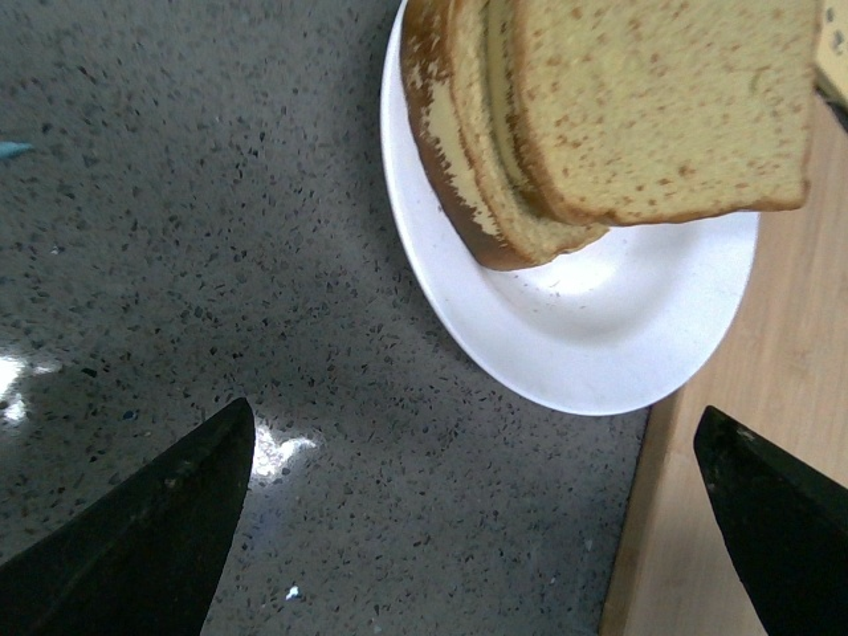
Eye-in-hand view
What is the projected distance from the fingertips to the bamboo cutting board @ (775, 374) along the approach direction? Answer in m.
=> 0.162 m
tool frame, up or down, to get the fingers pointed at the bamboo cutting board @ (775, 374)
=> down
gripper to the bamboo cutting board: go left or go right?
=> right
